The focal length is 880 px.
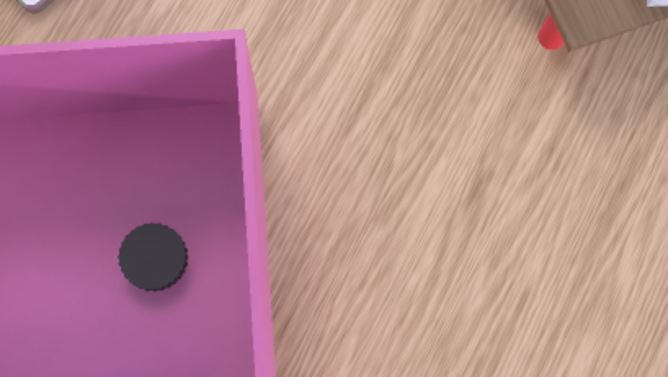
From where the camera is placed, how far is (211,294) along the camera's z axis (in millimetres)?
594

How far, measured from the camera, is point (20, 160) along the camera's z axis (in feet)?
2.006

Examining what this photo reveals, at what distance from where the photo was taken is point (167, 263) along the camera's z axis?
584 millimetres

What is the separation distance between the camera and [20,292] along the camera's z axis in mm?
592

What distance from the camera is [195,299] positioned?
593mm

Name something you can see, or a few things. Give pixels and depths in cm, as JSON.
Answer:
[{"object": "cap", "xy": [152, 257], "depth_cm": 58.5}]

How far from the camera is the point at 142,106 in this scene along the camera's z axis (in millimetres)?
615

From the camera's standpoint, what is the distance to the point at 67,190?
607mm
